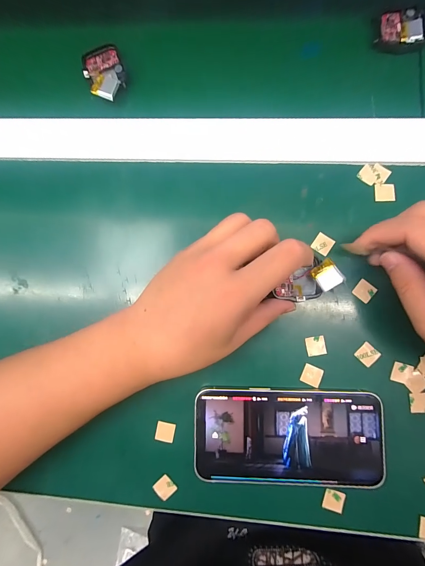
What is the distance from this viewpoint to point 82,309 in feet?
0.81

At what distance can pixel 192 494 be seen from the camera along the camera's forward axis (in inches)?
9.17

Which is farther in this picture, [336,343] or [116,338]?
[336,343]

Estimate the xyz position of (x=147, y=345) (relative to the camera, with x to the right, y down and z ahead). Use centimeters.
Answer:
(-4.3, 4.1, 18.5)

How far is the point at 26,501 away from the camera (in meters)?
0.96

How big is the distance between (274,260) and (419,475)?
213 millimetres

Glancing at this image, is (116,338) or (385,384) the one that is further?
(385,384)

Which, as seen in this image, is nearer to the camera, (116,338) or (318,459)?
(116,338)

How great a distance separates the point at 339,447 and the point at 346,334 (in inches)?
3.40

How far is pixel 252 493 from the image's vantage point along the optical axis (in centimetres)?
23.2

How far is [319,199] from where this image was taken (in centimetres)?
23.9

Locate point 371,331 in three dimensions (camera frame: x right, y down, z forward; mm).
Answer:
(130, 40, 229)

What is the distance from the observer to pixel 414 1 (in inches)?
33.74

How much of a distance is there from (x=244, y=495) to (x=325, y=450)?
0.08m

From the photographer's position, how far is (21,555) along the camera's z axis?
1028 mm

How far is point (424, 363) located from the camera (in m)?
0.22

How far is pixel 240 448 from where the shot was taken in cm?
22.1

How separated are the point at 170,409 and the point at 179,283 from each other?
0.12 meters

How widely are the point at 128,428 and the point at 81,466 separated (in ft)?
0.17

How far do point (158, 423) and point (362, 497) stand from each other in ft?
0.56

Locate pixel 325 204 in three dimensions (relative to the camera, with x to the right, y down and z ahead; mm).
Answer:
(96, -67, 238)
